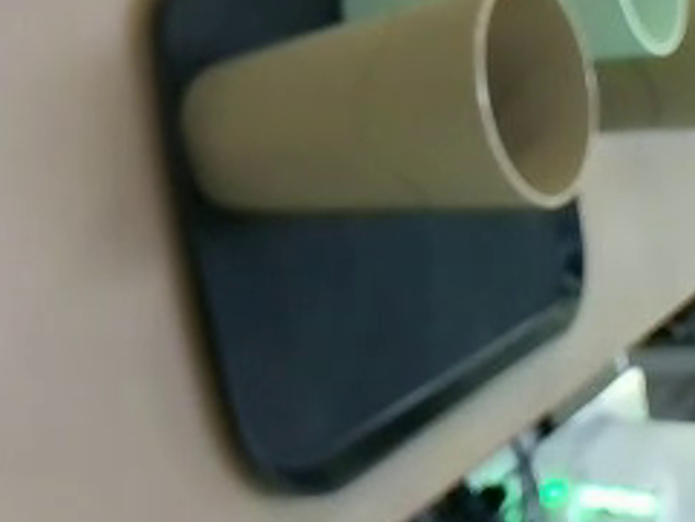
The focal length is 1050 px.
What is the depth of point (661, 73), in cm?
56.1
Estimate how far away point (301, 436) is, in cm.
47.7
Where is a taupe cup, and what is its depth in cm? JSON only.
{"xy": [457, 99], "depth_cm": 34.8}
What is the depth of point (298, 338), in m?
0.483
